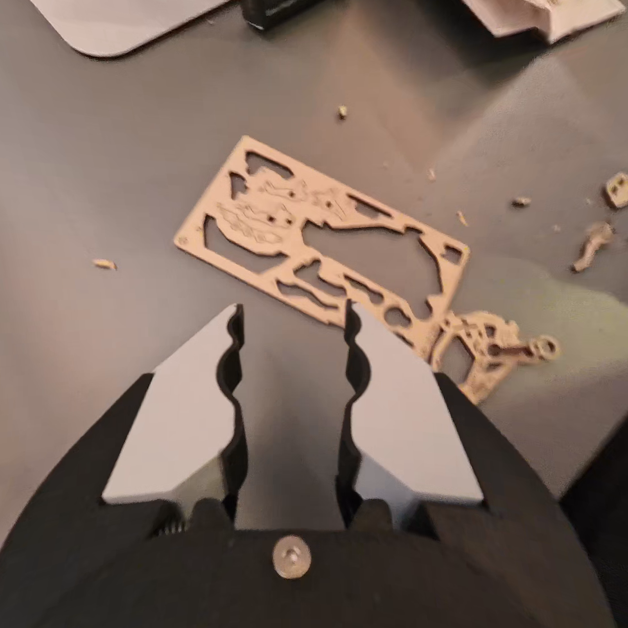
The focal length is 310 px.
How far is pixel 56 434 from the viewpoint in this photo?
0.151m

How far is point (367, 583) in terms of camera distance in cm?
4.4

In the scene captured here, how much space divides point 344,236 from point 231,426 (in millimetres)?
162

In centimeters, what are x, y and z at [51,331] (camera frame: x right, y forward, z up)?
(-14.7, 16.6, -1.0)

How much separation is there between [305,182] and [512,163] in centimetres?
15.3

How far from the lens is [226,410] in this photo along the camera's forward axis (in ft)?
0.251

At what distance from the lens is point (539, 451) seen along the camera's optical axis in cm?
18.7

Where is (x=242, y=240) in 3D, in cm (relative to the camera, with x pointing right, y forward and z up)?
(-4.5, 19.5, 4.4)

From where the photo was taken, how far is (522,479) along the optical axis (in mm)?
65

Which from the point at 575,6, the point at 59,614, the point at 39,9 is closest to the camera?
the point at 59,614

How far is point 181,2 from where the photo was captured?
24.2 cm

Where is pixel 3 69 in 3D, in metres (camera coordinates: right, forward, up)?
(-0.207, 0.209, 0.161)

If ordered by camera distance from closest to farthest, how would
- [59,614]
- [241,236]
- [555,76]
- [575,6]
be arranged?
[59,614]
[241,236]
[555,76]
[575,6]

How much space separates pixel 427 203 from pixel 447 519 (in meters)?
0.209

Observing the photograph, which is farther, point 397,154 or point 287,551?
point 397,154

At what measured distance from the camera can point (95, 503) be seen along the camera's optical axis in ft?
0.180

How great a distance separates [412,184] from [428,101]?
0.074m

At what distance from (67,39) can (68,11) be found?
0.025m

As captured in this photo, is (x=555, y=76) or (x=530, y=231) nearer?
(x=530, y=231)

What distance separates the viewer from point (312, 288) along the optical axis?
0.192m

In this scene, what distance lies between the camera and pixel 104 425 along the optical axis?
7.1 cm

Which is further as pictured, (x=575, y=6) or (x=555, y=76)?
(x=575, y=6)
